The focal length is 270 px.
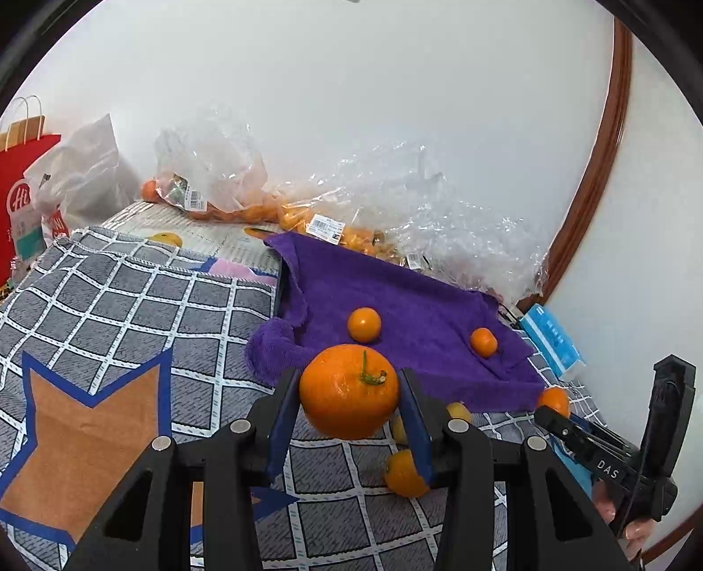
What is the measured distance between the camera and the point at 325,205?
440 mm

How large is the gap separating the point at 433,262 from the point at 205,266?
14.23 inches

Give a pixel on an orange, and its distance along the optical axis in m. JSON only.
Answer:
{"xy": [349, 391], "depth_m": 0.095}

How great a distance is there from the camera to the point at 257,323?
0.220m

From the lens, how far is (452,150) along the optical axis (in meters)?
0.492

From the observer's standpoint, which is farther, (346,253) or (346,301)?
(346,253)

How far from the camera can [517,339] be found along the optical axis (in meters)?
0.338

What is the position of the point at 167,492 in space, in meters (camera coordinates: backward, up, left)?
(-0.041, -0.051, 0.046)

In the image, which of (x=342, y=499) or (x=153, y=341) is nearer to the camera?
(x=342, y=499)

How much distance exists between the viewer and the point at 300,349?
6.72 inches

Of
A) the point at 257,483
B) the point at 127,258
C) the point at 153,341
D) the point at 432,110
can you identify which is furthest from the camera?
the point at 432,110

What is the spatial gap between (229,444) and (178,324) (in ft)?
0.524

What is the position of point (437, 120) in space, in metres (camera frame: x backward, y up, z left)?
(-0.455, 0.332, -0.171)

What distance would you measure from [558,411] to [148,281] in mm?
395

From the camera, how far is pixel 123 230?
0.803 ft

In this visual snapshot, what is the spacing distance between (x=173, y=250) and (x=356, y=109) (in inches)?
15.36

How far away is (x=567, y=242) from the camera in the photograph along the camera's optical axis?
0.604 meters

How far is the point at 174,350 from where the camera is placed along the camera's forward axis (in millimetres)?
160
